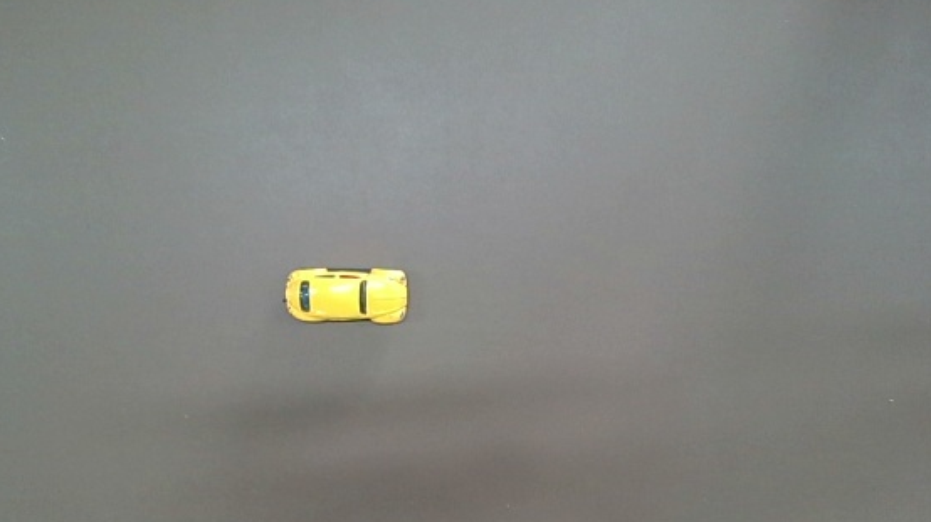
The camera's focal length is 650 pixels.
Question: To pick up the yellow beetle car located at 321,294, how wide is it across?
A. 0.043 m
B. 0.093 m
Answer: A.

